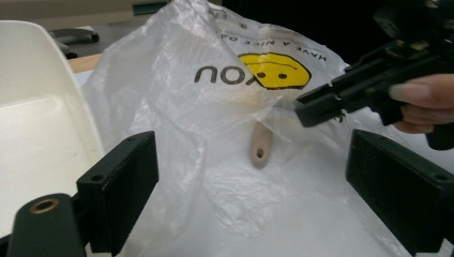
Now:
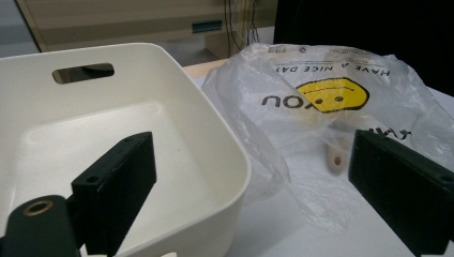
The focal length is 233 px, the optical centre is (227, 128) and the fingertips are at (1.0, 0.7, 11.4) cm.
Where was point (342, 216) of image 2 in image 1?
[260, 216]
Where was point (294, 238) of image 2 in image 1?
[204, 249]
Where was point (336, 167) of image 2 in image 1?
[259, 160]
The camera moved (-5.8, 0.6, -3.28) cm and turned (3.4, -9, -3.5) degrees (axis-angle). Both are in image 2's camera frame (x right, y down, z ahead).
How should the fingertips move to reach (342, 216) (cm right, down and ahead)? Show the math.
Same point in image 1: (260, 216)
Lens distortion: small
With the camera's turn undone = (260, 216) rotated by (-3.4, 9, 3.5) degrees = (294, 239)
Shift in x = 294 − 342 = -48 px
Pixels from centre = 294 − 227 = 67 px
Depth = (focal length × move right − pixels from centre × move ahead) / shift = (233 × (-5.8) − 67 × (-3.28)) / (-48) = (-1351.4 − (-219.76)) / (-48) = -1131.64 / (-48) = 23.6 cm
Right of the camera ≈ 11.7 cm
Down from the camera ≈ 9.0 cm
From the fingertips = (right, down, depth) − fingertips = (11.7, 9.0, 23.6) − (1.0, 0.7, 11.4) = (10.7, 8.3, 12.2) cm
Is that point where the fingertips would close? no
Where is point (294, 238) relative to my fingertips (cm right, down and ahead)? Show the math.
Same point in image 1: (204, 249)
Lens distortion: small
With the camera's turn undone = (204, 249) rotated by (-3.4, 9, 3.5) degrees = (233, 266)
Shift in x = 233 − 294 = -61 px
Pixels from centre = 233 − 227 = 6 px
Depth = (focal length × move right − pixels from centre × move ahead) / shift = (233 × (-5.8) − 6 × (-3.28)) / (-61) = (-1351.4 − (-19.68)) / (-61) = -1331.72 / (-61) = 21.8 cm
Right of the camera = (x − centre x) × depth / focal length = (294 − 227) × 21.8 / 233 = 6.3 cm
Down from the camera = (y − centre y) × depth / focal length = (238 − 128) × 21.8 / 233 = 10.3 cm
From the fingertips = (right, down, depth) − fingertips = (6.3, 10.3, 21.8) − (1.0, 0.7, 11.4) = (5.3, 9.6, 10.4) cm
Is that point where the fingertips would close? no
